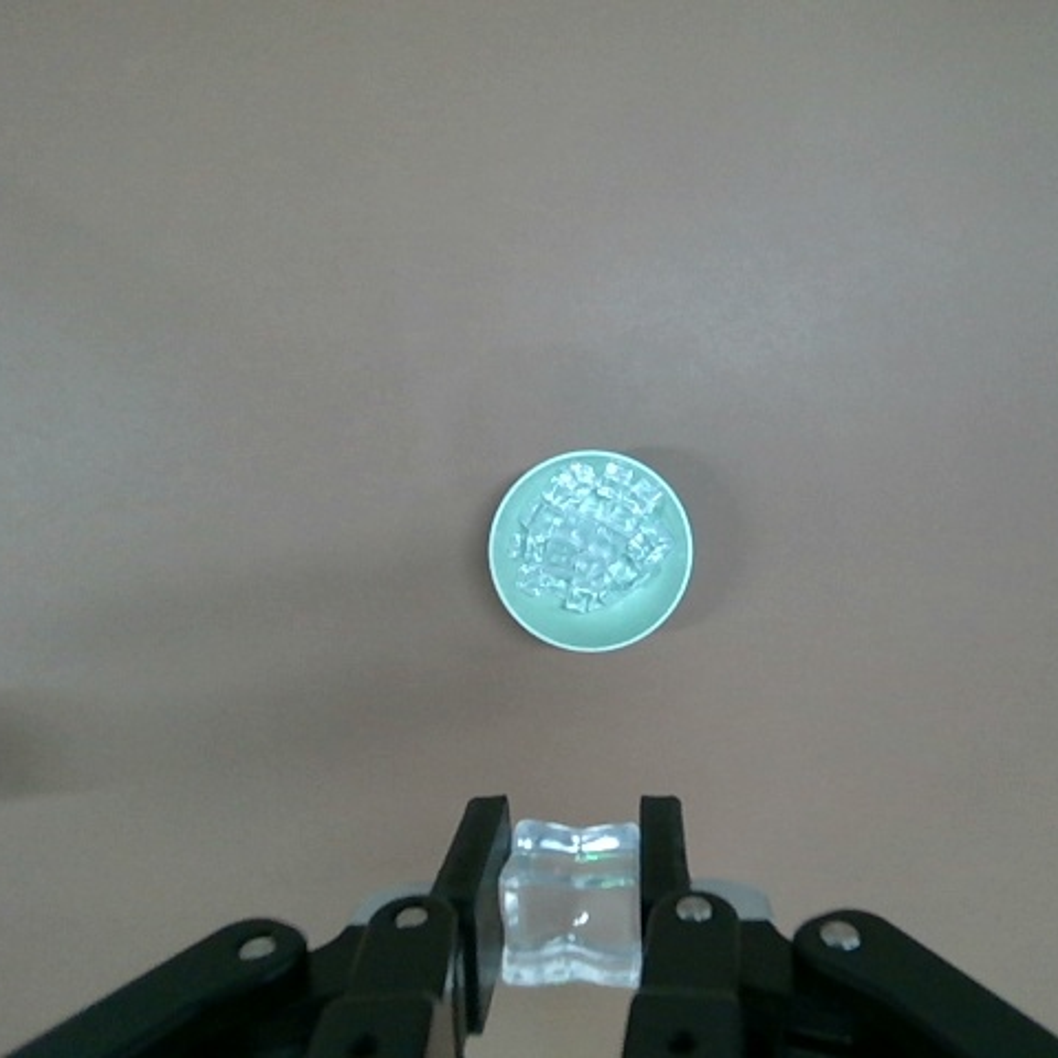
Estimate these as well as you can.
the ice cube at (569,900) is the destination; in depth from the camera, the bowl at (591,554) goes closer
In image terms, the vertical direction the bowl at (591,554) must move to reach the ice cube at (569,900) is down.
